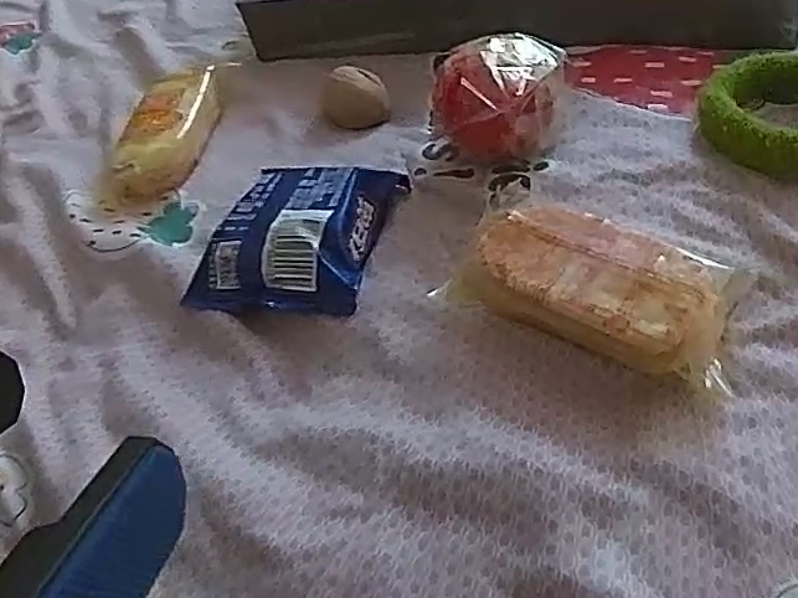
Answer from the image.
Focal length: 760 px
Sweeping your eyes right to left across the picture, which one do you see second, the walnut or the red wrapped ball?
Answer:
The walnut.
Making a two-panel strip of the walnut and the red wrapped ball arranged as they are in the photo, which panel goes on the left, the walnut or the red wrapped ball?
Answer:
The walnut.
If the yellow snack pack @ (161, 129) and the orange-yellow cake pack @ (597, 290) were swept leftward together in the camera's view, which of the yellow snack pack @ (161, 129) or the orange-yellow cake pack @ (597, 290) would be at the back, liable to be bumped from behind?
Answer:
The orange-yellow cake pack.
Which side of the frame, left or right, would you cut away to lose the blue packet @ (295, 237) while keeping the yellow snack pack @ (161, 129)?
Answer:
Right.
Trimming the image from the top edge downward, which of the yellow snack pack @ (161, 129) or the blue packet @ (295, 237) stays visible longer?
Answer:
The blue packet.
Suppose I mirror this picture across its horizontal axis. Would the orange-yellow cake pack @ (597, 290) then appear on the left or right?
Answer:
Right.
